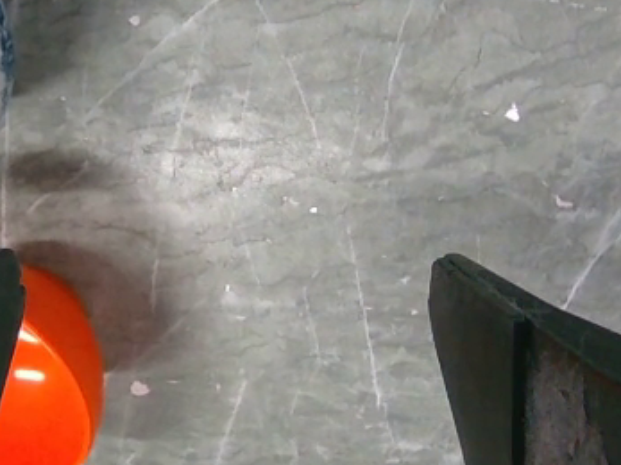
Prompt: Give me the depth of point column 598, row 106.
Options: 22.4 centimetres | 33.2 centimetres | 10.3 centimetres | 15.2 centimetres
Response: 22.4 centimetres

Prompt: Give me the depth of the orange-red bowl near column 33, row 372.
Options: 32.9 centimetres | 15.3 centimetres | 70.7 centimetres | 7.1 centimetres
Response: 32.9 centimetres

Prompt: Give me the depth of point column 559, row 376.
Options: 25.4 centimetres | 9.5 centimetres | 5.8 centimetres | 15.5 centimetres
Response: 9.5 centimetres

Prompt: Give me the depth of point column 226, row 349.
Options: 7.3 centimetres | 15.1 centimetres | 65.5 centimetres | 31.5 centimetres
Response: 31.5 centimetres

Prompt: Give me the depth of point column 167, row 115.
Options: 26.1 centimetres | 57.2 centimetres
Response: 26.1 centimetres

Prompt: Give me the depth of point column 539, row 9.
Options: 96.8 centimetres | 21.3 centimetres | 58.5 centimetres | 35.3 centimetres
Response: 21.3 centimetres

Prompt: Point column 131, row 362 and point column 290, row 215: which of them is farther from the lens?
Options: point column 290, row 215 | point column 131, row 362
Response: point column 131, row 362

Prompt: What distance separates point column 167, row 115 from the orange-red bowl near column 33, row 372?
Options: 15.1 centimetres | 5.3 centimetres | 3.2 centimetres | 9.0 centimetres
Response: 15.1 centimetres

